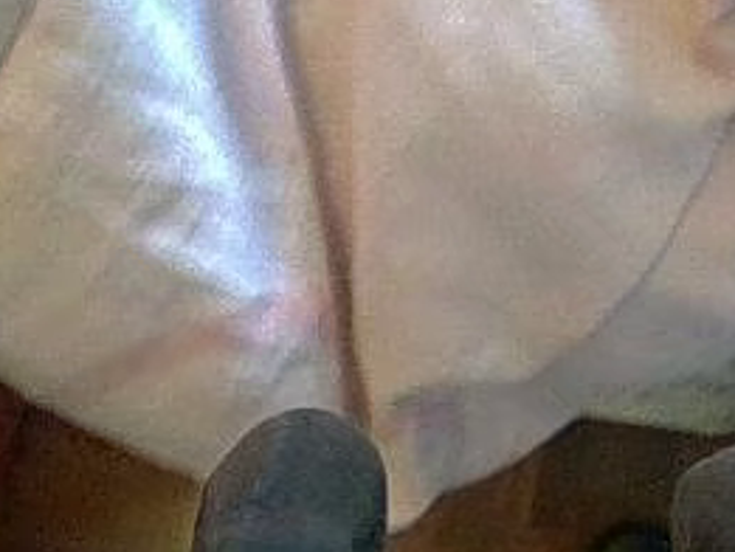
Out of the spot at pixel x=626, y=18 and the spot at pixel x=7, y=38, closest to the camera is the spot at pixel x=7, y=38.
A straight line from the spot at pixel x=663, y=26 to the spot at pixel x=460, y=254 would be 5.7 cm long.
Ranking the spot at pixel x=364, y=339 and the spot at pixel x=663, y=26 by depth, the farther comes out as the spot at pixel x=364, y=339.
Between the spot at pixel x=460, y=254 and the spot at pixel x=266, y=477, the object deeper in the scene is the spot at pixel x=460, y=254.
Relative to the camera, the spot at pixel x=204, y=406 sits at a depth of 23.7 cm.
